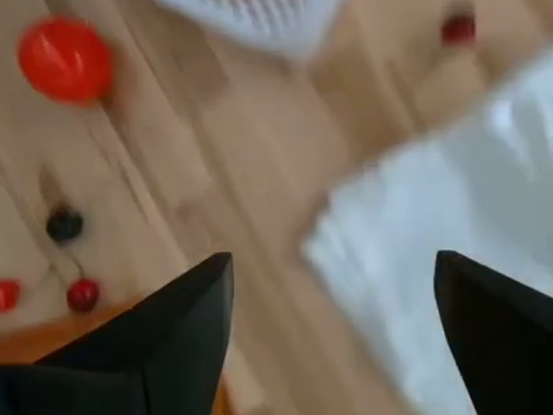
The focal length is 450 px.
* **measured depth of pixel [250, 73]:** 29.4 cm
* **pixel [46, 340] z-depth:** 32.8 cm
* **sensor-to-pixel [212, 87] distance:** 30.0 cm
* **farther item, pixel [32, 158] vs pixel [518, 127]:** pixel [32, 158]
